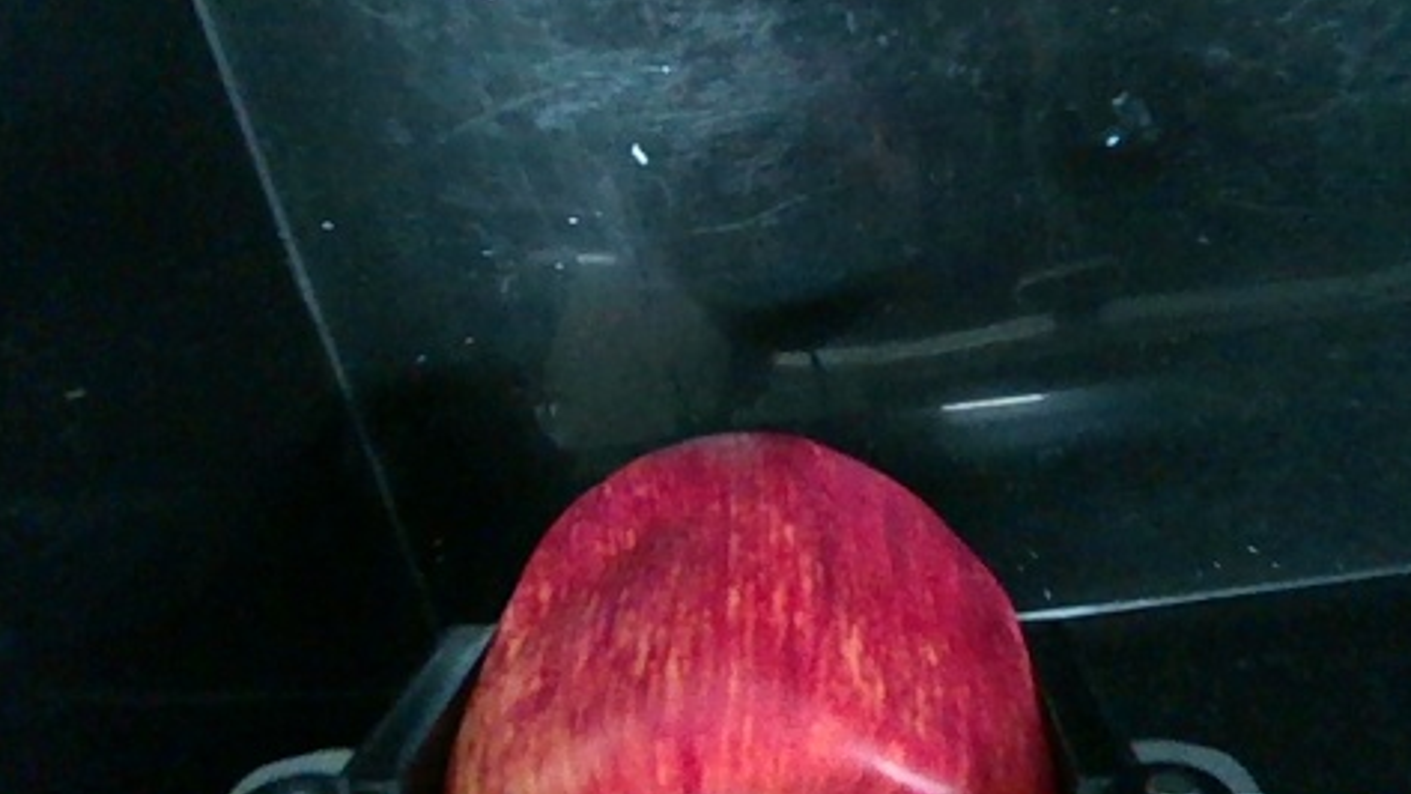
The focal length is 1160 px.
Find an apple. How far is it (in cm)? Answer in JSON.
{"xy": [750, 717], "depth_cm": 11.0}
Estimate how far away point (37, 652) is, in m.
0.143
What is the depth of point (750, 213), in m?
0.204
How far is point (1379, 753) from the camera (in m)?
0.207
